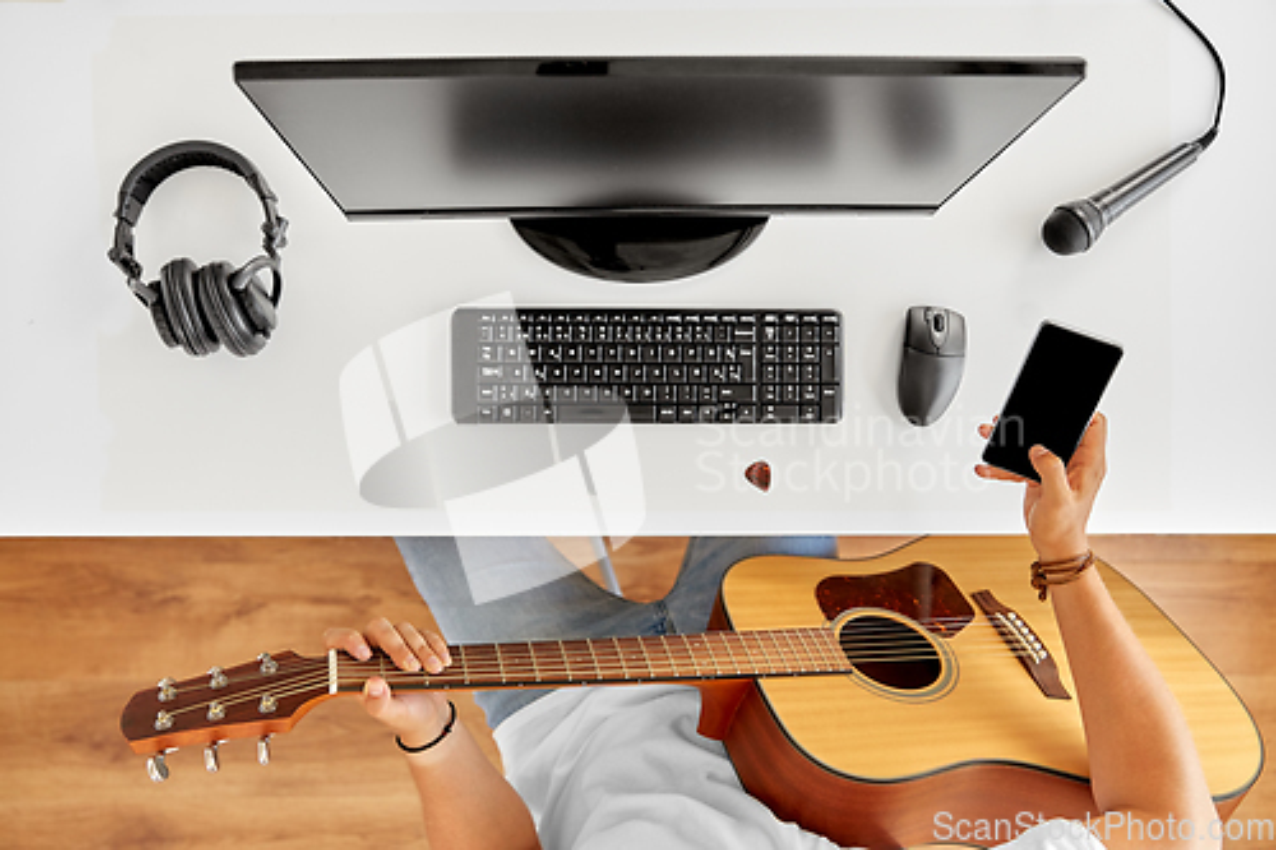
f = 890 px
### I'm curious how wide the headphone is. (in cm) Leave out the unit.
15.3

### Along whichever side is longest, how long is the computer keyboard, in cm? Leave out the unit.
38.0

### How wide should I open the fingers to get around the headphone headband, in cm? Leave out the unit.
14.1

